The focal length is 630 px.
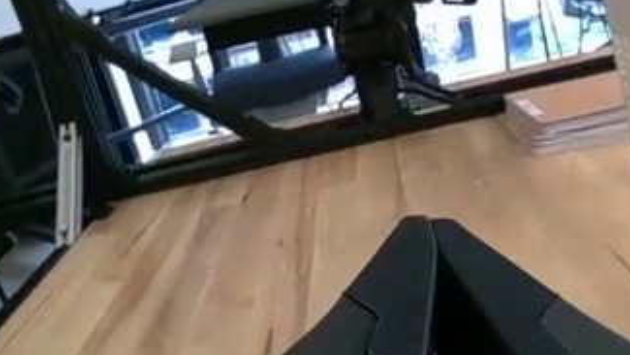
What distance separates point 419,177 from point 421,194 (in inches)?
1.55

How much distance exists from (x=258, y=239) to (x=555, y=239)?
0.885ft

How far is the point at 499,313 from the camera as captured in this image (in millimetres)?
70

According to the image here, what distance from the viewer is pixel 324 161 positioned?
0.74m

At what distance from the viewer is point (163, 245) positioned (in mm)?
643

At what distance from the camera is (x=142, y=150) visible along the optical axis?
0.87 meters

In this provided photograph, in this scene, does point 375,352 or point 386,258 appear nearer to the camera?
point 375,352

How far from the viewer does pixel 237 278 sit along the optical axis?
53.5 cm

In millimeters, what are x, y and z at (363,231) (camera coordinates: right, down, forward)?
(43, 47, 549)

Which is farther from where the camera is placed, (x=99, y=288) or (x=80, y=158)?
(x=80, y=158)

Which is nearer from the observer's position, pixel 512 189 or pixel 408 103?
pixel 512 189

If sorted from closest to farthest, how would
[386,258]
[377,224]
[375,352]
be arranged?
[375,352], [386,258], [377,224]

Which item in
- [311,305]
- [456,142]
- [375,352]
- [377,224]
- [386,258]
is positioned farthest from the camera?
[456,142]

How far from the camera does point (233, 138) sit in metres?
0.87

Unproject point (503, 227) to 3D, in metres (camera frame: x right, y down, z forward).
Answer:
(0.149, 0.040, 0.489)

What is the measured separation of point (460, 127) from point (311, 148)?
18.3cm

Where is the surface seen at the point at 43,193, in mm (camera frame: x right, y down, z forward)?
(-350, 19, 855)

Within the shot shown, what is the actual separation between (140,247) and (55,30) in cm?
28.6

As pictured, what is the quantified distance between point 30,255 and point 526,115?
55.1 cm

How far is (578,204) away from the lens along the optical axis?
488 millimetres

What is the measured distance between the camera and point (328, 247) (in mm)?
541

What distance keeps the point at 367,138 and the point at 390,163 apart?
0.09m

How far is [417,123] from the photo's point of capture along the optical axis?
758 millimetres
